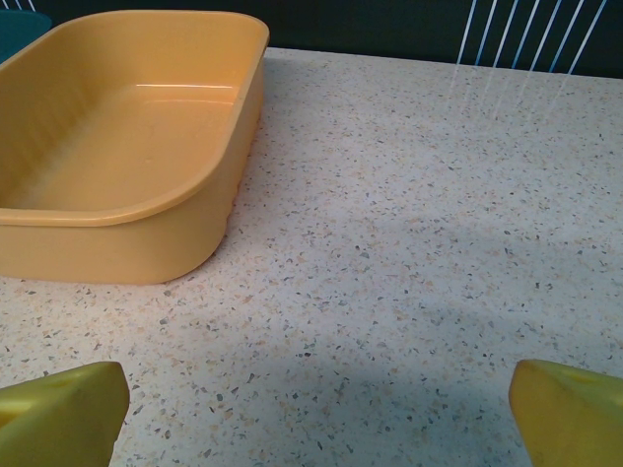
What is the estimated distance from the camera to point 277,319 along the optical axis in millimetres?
194

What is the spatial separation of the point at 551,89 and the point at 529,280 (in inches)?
9.74

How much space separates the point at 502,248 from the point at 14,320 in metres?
0.267

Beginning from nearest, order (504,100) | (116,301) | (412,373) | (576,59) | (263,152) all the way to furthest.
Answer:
(412,373)
(116,301)
(263,152)
(504,100)
(576,59)

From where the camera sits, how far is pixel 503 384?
0.170 meters

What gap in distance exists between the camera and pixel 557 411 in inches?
3.01

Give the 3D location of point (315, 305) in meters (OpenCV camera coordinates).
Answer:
(0.002, 0.037, 0.200)

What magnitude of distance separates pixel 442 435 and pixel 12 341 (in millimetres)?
204

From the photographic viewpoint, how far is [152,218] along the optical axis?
0.526 feet

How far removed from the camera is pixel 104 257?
0.177 metres

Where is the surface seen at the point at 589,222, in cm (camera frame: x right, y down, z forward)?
(17.6, -0.7, 24.1)

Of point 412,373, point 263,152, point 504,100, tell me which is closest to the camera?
point 412,373

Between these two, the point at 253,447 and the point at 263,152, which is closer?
the point at 253,447

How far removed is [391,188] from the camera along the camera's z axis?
0.863ft

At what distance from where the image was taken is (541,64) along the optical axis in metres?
0.392

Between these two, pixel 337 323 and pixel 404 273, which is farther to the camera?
pixel 404 273

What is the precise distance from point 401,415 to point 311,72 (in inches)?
12.95

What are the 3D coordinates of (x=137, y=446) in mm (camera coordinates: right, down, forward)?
(-70, 86, 154)

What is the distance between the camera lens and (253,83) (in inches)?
9.43

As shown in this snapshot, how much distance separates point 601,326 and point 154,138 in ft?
1.022

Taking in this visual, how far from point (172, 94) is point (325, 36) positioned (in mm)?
184

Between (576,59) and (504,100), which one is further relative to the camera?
(576,59)

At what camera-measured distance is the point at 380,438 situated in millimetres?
155
